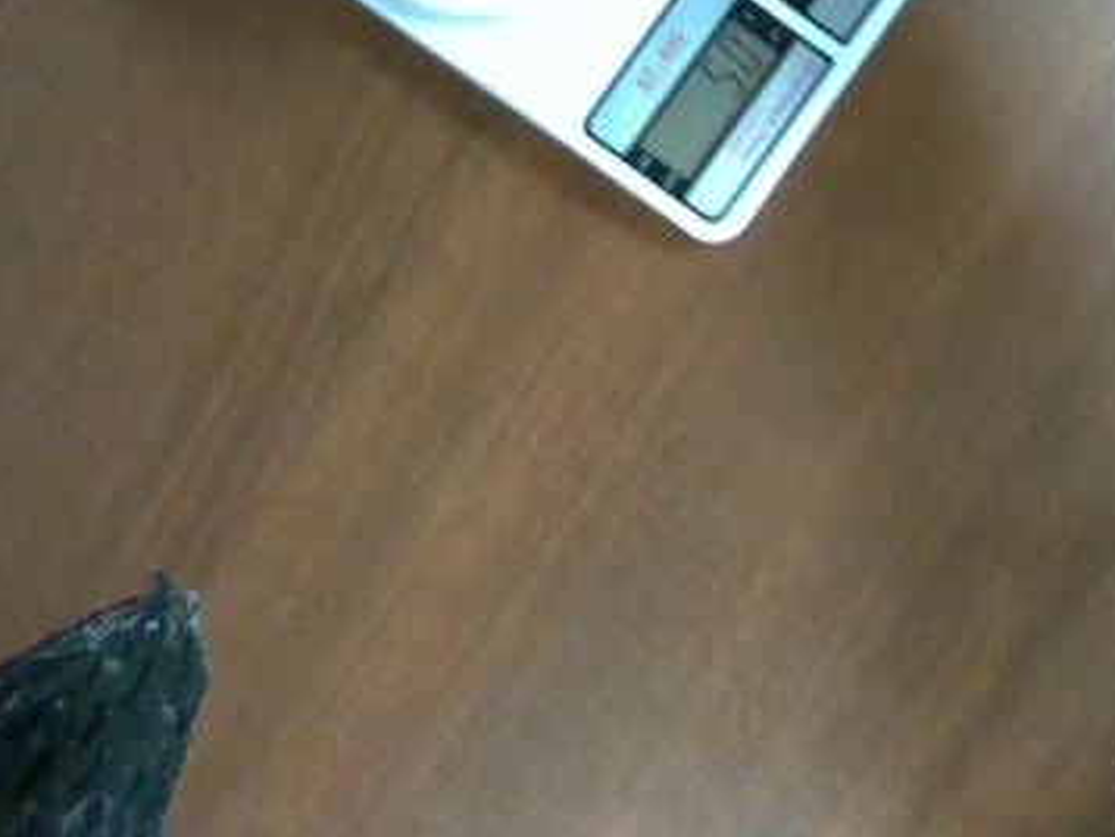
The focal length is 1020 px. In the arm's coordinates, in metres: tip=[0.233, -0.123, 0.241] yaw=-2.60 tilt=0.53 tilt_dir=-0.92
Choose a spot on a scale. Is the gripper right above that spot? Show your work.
Scale: pixel (669, 7)
Where the gripper would land: (733, 454)
Error right in the image: about -0.021 m
Error up in the image: about 0.147 m
Image right, in the arm's axes = (cos(yaw), sin(yaw)) = (cos(-2.60), sin(-2.60)) = (-0.857, -0.516)
Image up, in the arm's axes = (-sin(yaw), cos(yaw)) = (0.516, -0.857)
Move = error right * image right + error up * image up = -0.021 * (-0.857, -0.516) + 0.147 * (0.516, -0.857) = (0.094, -0.115) m
Goal = tip + move = (0.233, -0.123) + (0.094, -0.115) = (0.327, -0.238) m
Distance to move = sqrt(0.094^2 + (-0.115)^2) = 0.149 m
Lined up (within 0.02 m)? 0.149 >= 0.02, so no
